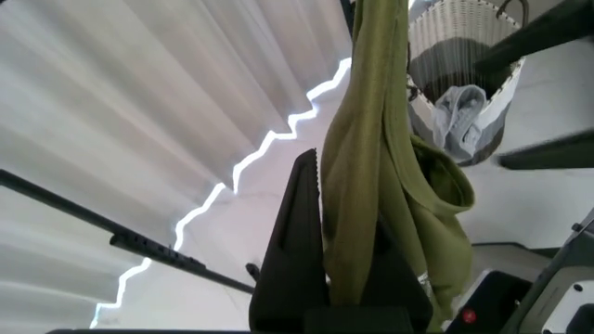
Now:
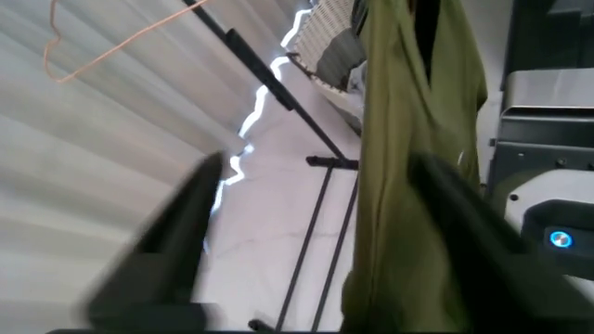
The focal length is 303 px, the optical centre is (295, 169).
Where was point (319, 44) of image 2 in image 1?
[424, 43]
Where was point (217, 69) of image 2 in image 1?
[311, 24]
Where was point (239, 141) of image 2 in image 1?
[302, 101]
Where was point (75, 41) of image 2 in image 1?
out of view
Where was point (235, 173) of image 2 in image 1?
[286, 129]
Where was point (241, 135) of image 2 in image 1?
[305, 97]
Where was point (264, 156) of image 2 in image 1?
[319, 125]
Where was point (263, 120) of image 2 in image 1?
[331, 90]
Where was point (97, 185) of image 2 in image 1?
[168, 91]
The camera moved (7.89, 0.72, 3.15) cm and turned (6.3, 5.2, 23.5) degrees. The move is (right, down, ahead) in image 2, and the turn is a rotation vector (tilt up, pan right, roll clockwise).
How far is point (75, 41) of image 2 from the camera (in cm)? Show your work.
Same point in image 1: out of view, so can't triangulate
Estimated depth ~ 100.2 cm
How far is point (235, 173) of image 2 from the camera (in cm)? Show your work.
Same point in image 1: (286, 129)
Lens distortion: small
With the camera's turn undone = (286, 129) rotated by (-6.3, -5.2, -23.5) degrees = (251, 174)
Disparity in x = 251 - 235 = 16 px
Pixels from centre = 251 - 295 = -44 px
Depth = (focal length * move right - pixels from centre * move ahead) / disparity = (303 * 7.89 - (-44) * 3.15) / 16 = (2390.67 - (-138.6)) / 16 = 2529.27 / 16 = 158.1 cm
